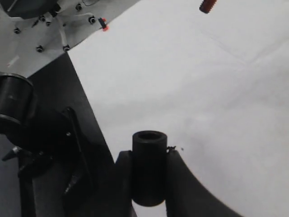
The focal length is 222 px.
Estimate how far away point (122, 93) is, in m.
0.502
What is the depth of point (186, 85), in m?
0.445
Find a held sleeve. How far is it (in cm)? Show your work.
Pixel: (149, 168)
Endpoints: (146, 206), (150, 131)
Apparent size = √((150 − 146)² + (206 − 131)²) = 75 px
Physical size ≈ 3.6 cm
Depth = focal length × physical size ÷ apparent size = 222 × 3.6 ÷ 75 = 10.7 cm
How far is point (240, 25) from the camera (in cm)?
47.2
